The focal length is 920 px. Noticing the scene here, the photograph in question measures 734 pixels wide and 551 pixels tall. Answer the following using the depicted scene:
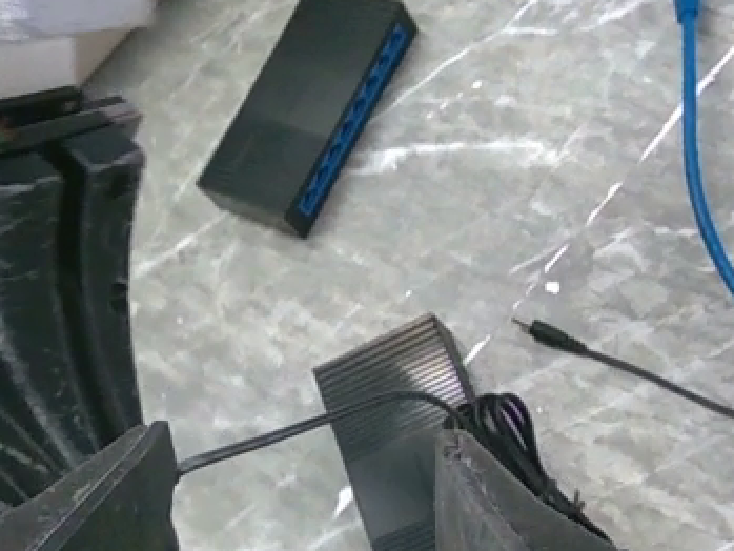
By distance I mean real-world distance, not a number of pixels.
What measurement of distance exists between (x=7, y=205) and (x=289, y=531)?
0.931 ft

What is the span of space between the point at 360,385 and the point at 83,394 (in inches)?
8.17

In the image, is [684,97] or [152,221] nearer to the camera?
[684,97]

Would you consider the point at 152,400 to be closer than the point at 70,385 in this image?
No

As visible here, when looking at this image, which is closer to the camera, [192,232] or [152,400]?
[152,400]

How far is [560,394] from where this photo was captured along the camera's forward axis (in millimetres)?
423

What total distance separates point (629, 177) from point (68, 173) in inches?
12.05

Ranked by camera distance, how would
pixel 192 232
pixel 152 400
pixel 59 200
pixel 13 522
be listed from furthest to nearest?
pixel 192 232, pixel 152 400, pixel 59 200, pixel 13 522

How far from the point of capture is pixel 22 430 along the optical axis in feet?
0.80

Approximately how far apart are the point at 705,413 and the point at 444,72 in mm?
233

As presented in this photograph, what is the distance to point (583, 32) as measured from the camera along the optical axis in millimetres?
494

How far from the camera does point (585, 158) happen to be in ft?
1.52

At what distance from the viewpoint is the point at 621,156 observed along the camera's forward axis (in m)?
0.46

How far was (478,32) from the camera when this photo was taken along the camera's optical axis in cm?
51.8

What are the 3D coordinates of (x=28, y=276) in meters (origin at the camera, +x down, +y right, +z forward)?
(0.000, -0.081, 0.215)

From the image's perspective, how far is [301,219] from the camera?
0.50 metres

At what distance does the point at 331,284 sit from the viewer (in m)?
0.49

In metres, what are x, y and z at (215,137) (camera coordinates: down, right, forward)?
(-0.083, -0.093, 0.559)

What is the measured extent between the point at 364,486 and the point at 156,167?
261 millimetres

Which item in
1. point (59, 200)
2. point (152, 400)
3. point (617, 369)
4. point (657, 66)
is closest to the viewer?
point (59, 200)

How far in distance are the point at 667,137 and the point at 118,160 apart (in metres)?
0.31

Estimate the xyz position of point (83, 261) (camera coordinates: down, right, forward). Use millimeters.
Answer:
(-3, -72, 230)

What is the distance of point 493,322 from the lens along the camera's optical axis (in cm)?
44.8
